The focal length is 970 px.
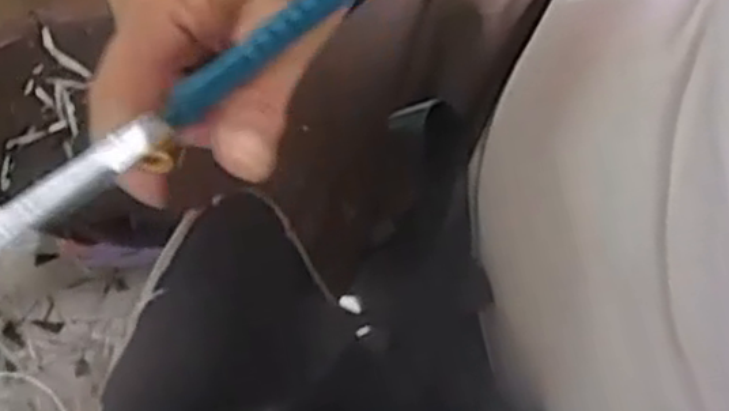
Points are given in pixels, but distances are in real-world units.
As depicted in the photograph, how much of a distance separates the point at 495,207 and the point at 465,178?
0.064 ft

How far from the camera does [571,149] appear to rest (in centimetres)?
39.7

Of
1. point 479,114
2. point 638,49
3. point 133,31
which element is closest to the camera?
point 133,31

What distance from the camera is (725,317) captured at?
32.6 cm

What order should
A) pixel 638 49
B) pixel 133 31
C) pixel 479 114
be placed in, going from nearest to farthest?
pixel 133 31
pixel 638 49
pixel 479 114

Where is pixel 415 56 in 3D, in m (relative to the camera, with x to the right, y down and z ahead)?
(0.022, -0.066, 0.439)

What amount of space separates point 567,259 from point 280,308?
4.51 inches

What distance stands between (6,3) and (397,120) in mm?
347

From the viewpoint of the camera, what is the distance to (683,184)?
1.156 ft

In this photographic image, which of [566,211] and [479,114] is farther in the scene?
[479,114]

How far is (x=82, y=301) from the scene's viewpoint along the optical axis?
977mm

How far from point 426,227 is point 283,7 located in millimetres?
154

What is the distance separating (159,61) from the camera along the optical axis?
29.2 centimetres

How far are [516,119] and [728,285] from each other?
0.126 m

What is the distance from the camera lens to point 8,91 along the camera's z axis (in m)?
0.484

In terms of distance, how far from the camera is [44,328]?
96.9 cm

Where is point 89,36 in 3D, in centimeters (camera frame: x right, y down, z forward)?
(-14.4, -8.9, 49.5)

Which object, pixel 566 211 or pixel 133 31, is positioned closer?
pixel 133 31

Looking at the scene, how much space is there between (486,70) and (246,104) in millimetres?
176

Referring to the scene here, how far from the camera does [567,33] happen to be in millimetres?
418

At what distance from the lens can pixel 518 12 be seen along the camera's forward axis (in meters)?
0.439

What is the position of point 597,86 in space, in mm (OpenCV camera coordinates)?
(90, -47, 399)
